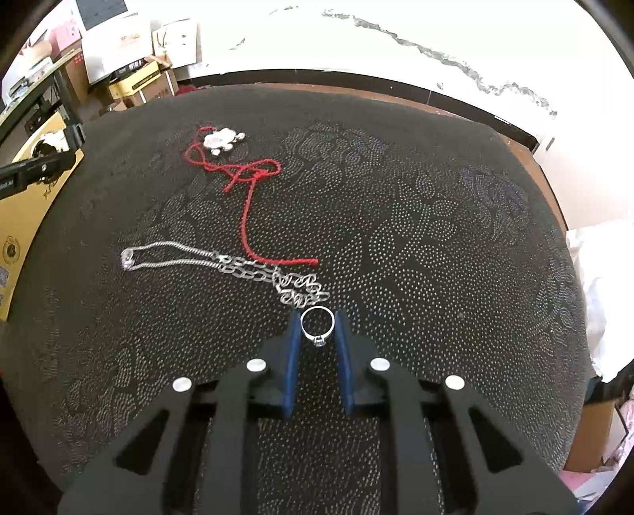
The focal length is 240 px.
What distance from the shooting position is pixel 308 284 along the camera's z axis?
14.0cm

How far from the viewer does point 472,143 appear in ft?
0.730

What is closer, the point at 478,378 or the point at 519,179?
the point at 478,378

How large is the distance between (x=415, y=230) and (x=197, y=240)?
15.2cm

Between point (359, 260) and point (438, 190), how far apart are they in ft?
0.328

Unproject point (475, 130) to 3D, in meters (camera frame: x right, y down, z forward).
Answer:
(0.212, -0.175, 0.242)

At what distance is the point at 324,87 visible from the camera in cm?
117.0

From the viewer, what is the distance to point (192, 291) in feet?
0.451

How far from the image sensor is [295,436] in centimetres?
10.1

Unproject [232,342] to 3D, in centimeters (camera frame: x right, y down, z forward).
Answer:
(-4.8, 4.6, 12.4)

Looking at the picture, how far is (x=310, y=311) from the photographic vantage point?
0.133 meters

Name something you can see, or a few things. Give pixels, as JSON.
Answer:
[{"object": "small silver stone-set ring", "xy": [318, 324]}]

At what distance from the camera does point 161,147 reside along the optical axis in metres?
0.214

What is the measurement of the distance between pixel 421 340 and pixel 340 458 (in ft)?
0.262

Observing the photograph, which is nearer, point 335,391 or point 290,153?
point 335,391

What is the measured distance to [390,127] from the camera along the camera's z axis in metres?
0.221

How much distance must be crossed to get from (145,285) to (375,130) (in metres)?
0.245
